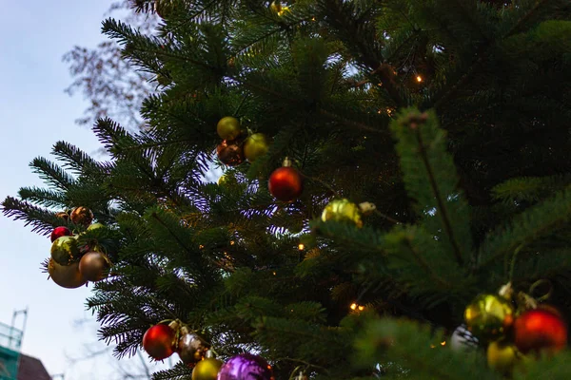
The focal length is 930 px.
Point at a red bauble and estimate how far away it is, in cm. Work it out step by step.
Position in the image: (540, 331)
Edges: (514, 331), (566, 332)
Size in the image = √((566 - 514)² + (332 - 331)²) = 52 px
Physical size ≈ 6.7 cm
Distance = focal length · physical size / size in the image = 930 · 6.7 / 52 = 119.8 cm
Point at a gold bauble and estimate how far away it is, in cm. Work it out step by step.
Position in the image: (489, 316)
Edges: (466, 325), (512, 307)
Size in the image = √((512 - 466)² + (325 - 307)²) = 49 px
Physical size ≈ 6.5 cm
Distance = focal length · physical size / size in the image = 930 · 6.5 / 49 = 123.4 cm
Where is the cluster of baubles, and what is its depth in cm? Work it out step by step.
Position in the image: (514, 329)
Edges: (464, 318), (566, 340)
Size in the image = √((566 - 464)² + (340 - 318)²) = 104 px
Physical size ≈ 13.8 cm
Distance = focal length · physical size / size in the image = 930 · 13.8 / 104 = 123.4 cm
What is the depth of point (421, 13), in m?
1.69
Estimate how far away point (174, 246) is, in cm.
174.6
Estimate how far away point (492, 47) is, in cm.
159.7
